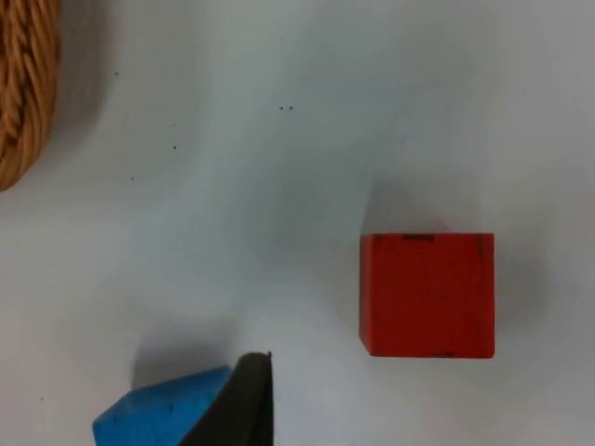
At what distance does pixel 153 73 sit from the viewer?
11.02 inches

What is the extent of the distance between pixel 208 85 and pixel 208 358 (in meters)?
0.133

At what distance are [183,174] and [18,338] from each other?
113 mm

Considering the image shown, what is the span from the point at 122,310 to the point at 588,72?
0.827 feet

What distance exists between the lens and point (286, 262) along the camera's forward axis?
274mm

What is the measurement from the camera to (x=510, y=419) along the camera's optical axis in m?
0.269

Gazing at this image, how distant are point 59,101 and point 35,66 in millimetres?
69

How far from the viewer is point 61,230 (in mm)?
278

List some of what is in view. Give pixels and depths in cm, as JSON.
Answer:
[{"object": "blue cube", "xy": [162, 419], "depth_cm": 22.5}, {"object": "red cube", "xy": [429, 295], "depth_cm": 22.4}]

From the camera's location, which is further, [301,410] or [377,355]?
[301,410]

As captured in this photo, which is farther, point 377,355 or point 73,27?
point 73,27

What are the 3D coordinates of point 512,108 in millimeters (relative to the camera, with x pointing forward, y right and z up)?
(275, 104, 63)

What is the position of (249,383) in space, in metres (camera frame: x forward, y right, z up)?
(0.100, -0.008, -0.026)

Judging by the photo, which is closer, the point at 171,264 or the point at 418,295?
the point at 418,295

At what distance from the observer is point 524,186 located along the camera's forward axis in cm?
27.3

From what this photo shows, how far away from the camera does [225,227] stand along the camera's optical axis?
276 millimetres

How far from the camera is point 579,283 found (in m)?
0.271

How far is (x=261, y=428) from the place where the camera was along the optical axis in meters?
0.093
